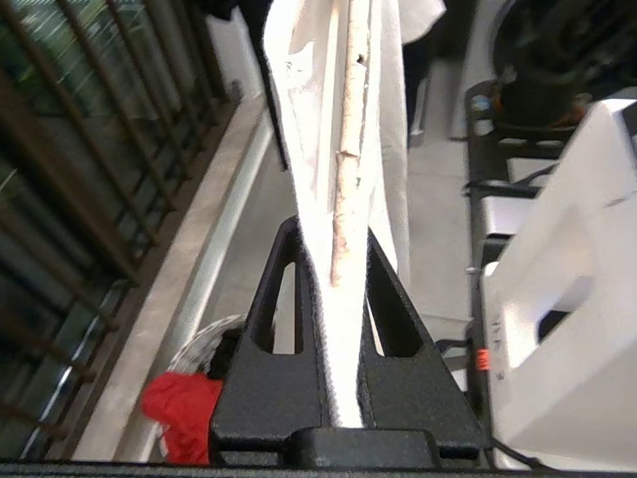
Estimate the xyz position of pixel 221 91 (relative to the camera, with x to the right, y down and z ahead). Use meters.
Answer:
(-0.330, -0.498, 1.441)

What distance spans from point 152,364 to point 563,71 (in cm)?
94.6

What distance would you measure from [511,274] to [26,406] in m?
0.881

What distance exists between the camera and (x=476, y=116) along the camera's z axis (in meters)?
0.612

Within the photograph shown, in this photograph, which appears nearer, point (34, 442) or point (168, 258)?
point (34, 442)

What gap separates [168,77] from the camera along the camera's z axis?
3.789ft

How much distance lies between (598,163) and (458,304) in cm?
110.6

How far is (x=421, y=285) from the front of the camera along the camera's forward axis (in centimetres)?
135.8

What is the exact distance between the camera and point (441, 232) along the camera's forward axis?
147.5cm

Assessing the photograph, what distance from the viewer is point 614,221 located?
0.778 ft

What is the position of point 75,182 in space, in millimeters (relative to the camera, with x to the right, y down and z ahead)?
(-494, -114, 843)

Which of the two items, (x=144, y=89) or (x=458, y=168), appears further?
(x=458, y=168)

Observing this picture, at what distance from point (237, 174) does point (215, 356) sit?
64.7 cm

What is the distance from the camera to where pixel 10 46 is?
686mm

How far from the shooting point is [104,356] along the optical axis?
0.938 m

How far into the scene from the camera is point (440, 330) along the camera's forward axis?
4.151 feet

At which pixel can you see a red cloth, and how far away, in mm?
(178, 411), 802 mm

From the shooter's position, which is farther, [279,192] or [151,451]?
[279,192]
